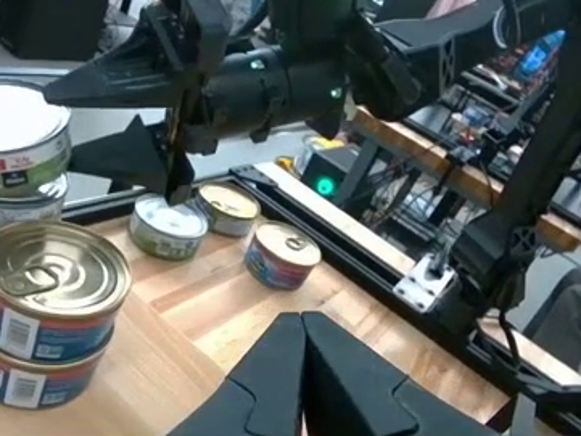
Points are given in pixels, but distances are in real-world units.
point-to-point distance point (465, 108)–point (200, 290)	1997 mm
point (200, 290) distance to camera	551 mm
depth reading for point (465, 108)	2283 mm
